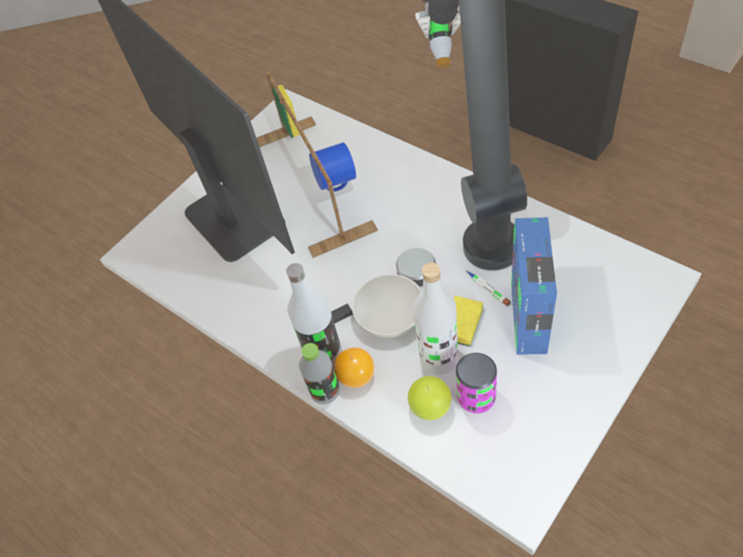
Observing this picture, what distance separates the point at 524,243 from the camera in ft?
4.347

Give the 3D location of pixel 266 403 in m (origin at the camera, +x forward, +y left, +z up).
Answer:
(2.493, 0.357, -0.425)

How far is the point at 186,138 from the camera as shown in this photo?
1.497 m

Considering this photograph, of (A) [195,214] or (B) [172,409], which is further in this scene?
(B) [172,409]

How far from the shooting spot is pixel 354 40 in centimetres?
356.2

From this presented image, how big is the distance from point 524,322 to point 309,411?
1.272m

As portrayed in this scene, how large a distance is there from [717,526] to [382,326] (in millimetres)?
1286

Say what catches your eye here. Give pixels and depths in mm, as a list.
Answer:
- box [532, 285]: 1271 mm
- can [414, 264]: 1551 mm

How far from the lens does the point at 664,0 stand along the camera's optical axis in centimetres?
345.9

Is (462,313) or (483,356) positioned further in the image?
(462,313)

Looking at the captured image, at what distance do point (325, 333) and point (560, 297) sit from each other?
0.498 meters

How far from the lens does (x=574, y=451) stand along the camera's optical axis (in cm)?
131.6

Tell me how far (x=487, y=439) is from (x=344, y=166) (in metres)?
0.645

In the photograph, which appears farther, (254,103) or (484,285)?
(254,103)

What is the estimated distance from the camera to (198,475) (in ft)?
7.786

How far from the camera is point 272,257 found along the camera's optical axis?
1651 millimetres

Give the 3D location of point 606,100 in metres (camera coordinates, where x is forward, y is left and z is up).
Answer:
(2.679, -0.859, 0.649)

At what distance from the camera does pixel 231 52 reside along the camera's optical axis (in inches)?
142.54
